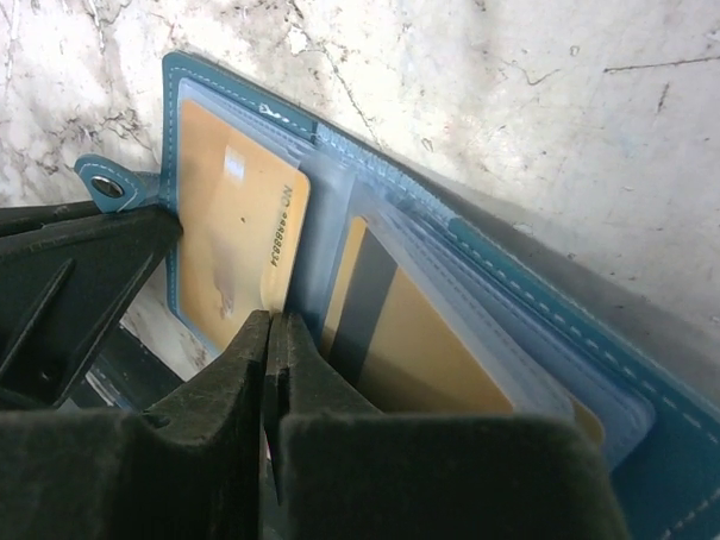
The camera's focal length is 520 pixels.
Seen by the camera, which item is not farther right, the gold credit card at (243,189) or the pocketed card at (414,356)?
The gold credit card
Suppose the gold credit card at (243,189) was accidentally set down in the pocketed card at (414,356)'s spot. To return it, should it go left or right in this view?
Left
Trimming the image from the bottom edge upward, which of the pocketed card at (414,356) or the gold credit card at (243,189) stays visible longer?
The gold credit card
